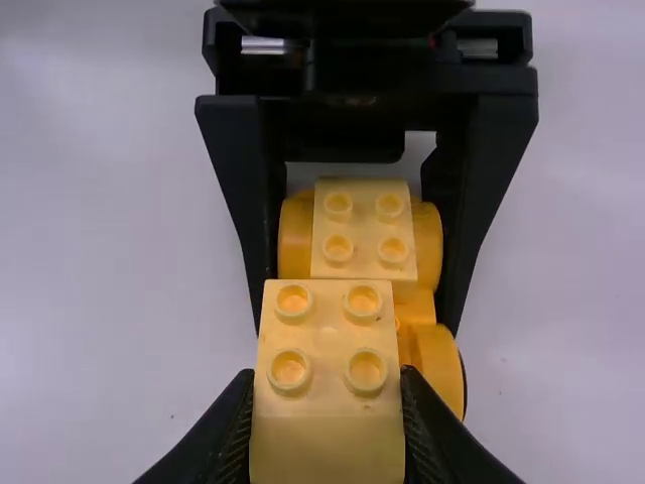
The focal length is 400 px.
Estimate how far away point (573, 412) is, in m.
0.135
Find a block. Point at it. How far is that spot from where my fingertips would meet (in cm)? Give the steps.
Where the fingertips would meet: at (326, 391), depth ≈ 9.5 cm
Block: at (328, 418), depth ≈ 8.2 cm
Forward = object depth − fingertip depth = 8.2 − 9.5 = -1.3 cm
Right of the fingertips ≈ 0.0 cm
Down from the fingertips ≈ 0.1 cm
Straight-line distance = √(forward² + right² + down²) = √((-1.3)² + 0.0² + 0.1²) = 1.3 cm
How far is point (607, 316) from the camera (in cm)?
15.4
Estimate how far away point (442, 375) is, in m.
0.110
